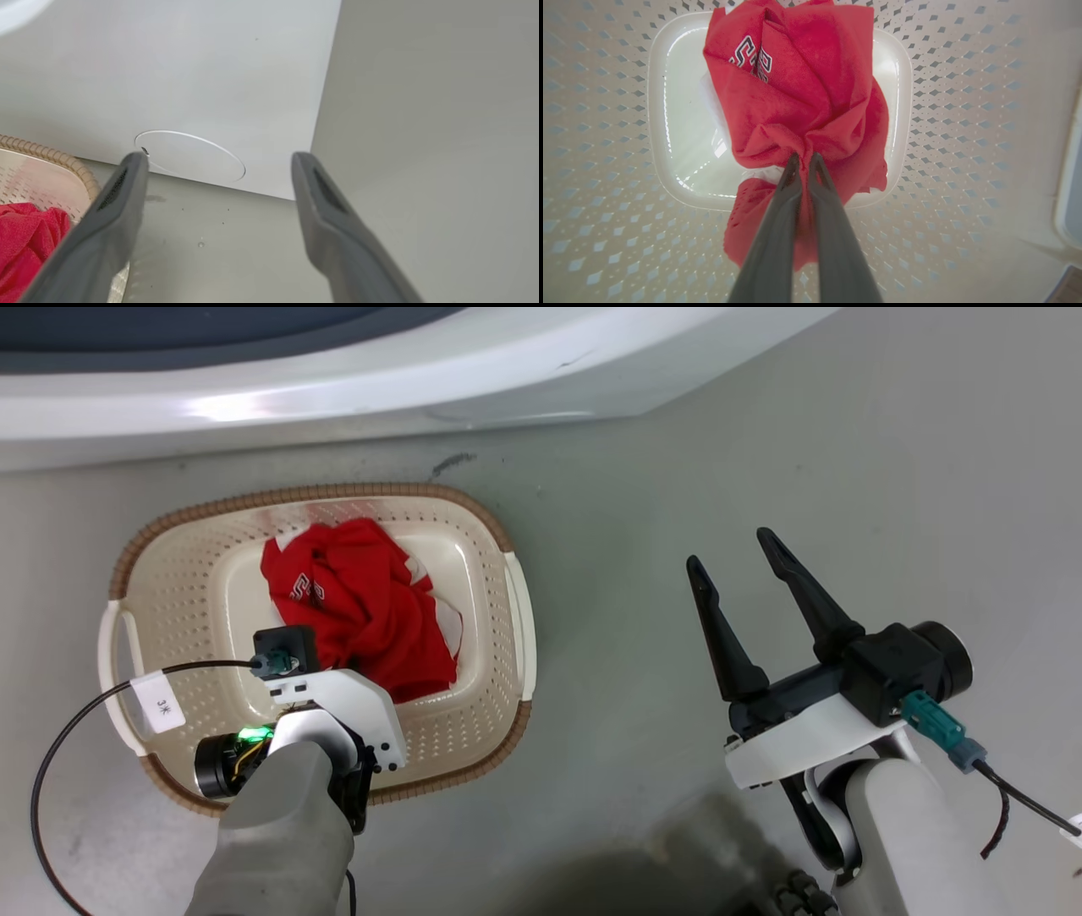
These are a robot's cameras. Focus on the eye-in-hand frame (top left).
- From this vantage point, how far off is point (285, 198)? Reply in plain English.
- About 0.433 meters from the camera.
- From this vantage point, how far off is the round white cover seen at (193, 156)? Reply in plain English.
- About 0.352 meters from the camera.
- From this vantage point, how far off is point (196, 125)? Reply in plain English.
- About 0.299 meters from the camera.
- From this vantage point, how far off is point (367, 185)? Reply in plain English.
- About 0.447 meters from the camera.
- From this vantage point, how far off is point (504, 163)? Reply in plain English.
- About 0.459 meters from the camera.
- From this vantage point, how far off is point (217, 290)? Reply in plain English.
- About 0.384 meters from the camera.
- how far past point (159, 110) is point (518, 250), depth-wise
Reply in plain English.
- Roughly 0.120 meters farther from the camera.
